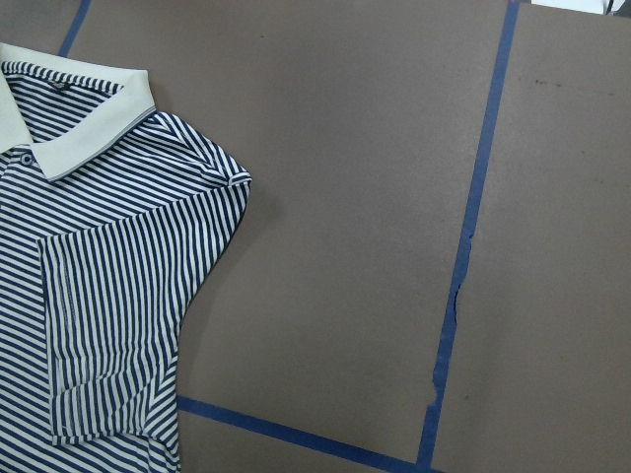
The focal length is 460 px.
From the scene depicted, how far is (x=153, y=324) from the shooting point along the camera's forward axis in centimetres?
35.1

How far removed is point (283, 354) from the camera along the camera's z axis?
34.6 centimetres

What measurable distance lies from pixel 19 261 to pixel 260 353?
0.219 m

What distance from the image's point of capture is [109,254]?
1.242ft

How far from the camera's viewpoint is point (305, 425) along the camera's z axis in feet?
1.085

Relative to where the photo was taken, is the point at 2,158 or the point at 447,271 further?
the point at 2,158

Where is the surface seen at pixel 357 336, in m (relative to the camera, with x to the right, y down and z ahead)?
(0.031, 0.077, 0.344)

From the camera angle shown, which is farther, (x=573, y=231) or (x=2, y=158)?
(x=2, y=158)

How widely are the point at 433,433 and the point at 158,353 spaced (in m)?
0.210

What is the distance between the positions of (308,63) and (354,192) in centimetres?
13.1

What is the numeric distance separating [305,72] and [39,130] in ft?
0.812

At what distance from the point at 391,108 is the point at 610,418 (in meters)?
0.285

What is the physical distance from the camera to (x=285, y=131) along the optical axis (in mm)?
396

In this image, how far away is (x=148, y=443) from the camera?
331 millimetres

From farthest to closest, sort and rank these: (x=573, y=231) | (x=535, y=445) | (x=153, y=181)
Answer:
1. (x=153, y=181)
2. (x=573, y=231)
3. (x=535, y=445)

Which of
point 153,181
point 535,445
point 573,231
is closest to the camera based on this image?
point 535,445

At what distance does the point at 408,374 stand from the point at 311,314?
0.084 m

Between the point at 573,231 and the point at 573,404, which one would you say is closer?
the point at 573,404

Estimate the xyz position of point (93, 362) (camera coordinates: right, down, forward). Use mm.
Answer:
(-172, 98, 351)

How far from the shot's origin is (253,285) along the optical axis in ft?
1.191

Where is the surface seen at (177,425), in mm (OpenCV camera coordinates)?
(-103, 142, 339)

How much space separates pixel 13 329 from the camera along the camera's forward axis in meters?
0.362

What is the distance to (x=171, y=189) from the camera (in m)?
0.390
